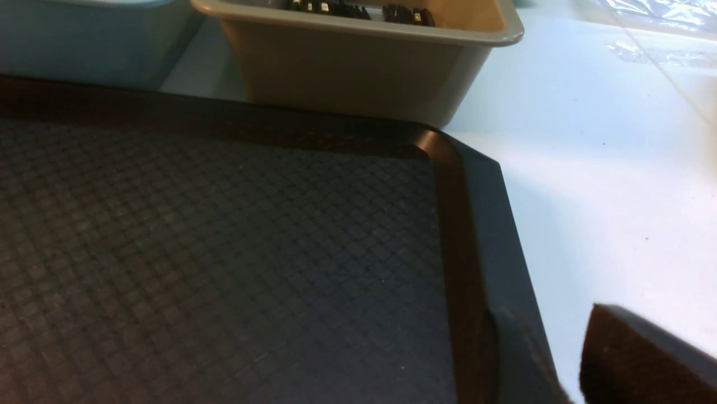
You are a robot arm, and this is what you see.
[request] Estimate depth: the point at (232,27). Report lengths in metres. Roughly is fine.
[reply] 0.34 m.
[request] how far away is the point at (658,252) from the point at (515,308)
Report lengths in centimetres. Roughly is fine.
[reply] 13 cm.
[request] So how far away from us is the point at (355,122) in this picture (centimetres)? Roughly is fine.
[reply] 39 cm.
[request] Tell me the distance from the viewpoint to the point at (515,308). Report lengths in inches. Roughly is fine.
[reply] 10 in.
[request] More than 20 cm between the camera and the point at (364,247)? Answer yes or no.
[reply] Yes.
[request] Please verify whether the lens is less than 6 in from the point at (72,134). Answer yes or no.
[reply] No.
